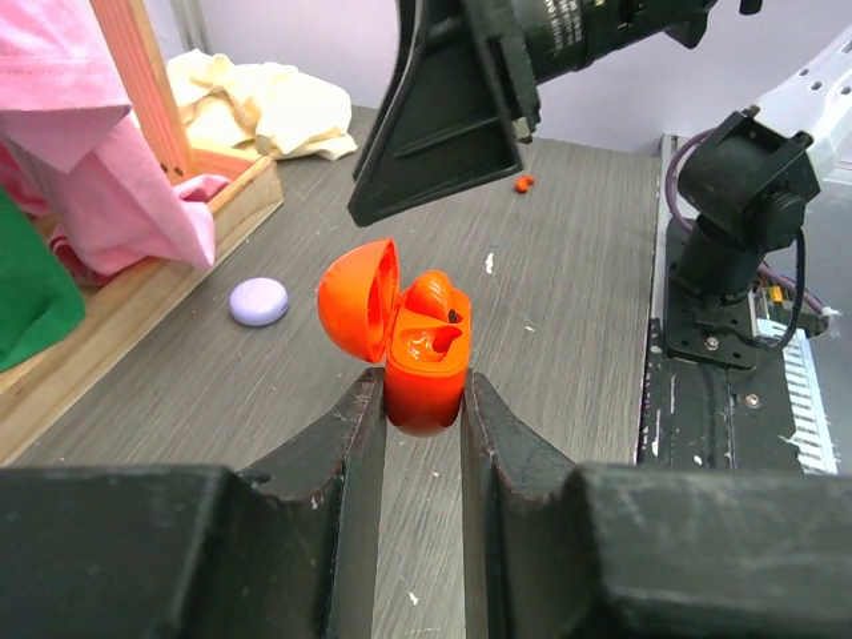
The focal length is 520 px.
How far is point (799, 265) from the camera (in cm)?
41.2
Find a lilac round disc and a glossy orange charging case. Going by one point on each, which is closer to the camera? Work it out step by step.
Lilac round disc: at (258, 300), depth ~ 43.8 cm
Glossy orange charging case: at (416, 326), depth ~ 13.7 cm
Compare the depths: 13.7 < 43.8
Closer to the camera: glossy orange charging case
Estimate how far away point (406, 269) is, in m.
0.499
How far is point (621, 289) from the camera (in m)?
0.483
